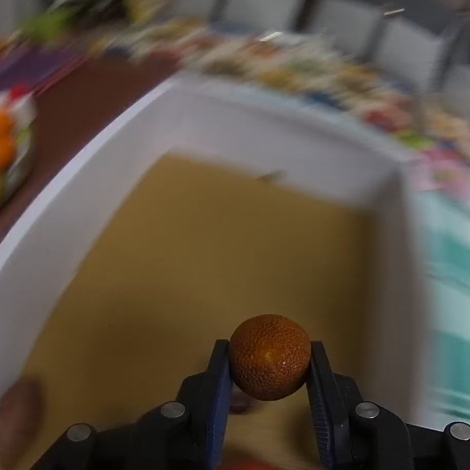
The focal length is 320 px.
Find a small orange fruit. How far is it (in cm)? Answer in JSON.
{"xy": [269, 358], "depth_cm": 10.6}
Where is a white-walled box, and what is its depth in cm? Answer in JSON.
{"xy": [189, 130], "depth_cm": 36.3}
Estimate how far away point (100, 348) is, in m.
0.24
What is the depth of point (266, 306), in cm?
29.4
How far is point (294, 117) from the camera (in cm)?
32.7
